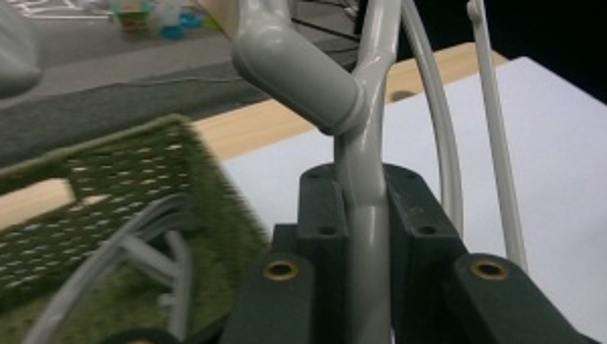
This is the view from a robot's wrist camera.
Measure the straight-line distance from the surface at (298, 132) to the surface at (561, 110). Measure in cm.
38.5 cm.
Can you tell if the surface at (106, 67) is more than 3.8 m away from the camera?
No.
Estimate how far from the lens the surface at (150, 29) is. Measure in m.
1.957 m.
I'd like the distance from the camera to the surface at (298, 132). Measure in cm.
54.0 cm.
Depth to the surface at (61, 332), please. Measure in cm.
32.7 cm.
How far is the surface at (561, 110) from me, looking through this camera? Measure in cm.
61.1 cm.
